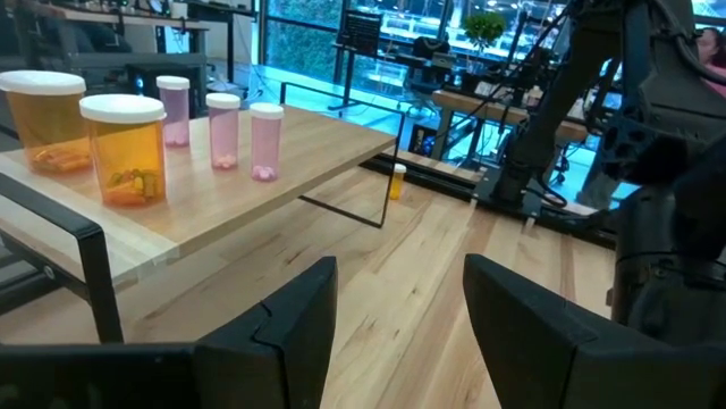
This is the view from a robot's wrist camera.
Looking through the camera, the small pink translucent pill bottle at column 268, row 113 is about 292 millimeters away.
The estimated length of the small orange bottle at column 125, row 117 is 73 millimeters.
